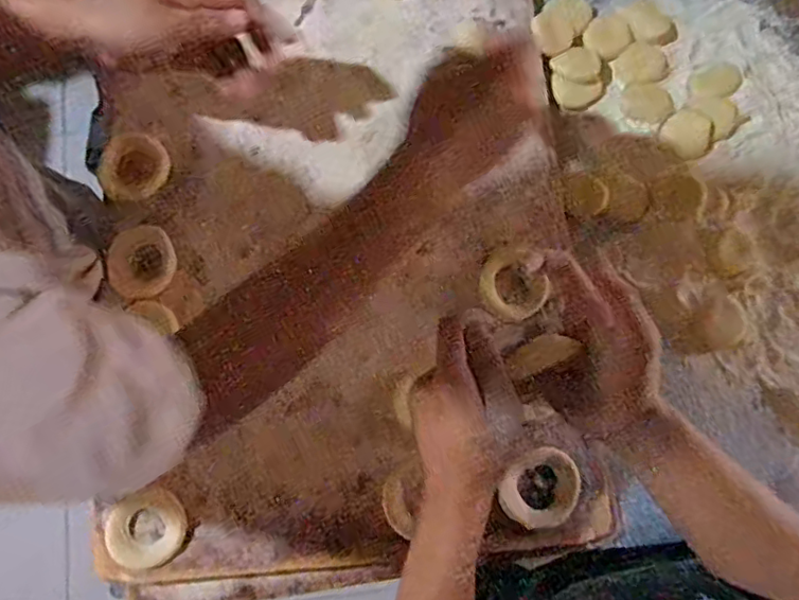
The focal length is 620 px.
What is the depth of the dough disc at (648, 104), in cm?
62.0
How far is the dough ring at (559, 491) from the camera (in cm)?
51.3
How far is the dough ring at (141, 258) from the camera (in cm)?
55.3
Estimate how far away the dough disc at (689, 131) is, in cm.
60.6
